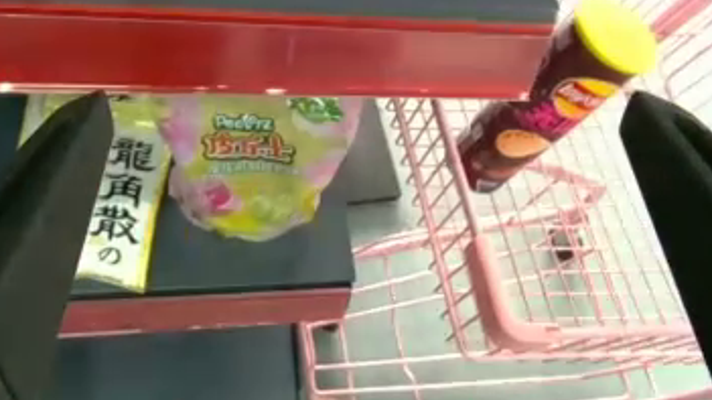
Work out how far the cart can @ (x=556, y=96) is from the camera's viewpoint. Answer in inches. It's 20.8 inches away.
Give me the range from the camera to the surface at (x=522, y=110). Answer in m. Depth: 0.555 metres.
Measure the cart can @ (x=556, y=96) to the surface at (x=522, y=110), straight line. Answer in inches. 1.3 inches or so.
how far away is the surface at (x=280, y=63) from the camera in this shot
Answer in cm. It's roughly 29.2 centimetres from the lens.
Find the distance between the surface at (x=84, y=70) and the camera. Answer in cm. The camera is 27.2 centimetres from the surface at (x=84, y=70).
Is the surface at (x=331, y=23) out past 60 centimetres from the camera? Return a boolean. false
